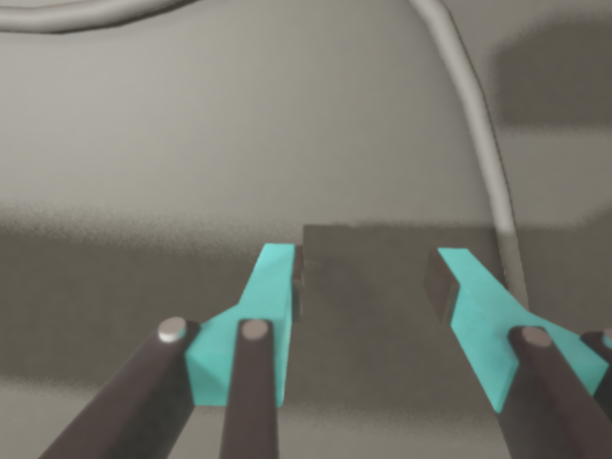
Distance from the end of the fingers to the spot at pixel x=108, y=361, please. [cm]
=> My estimate: 11.5 centimetres.
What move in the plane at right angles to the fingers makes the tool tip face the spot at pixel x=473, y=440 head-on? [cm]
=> About 6.1 centimetres to the right and 11.0 centimetres down.
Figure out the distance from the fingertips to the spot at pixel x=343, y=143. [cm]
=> Looks like 3.7 centimetres.
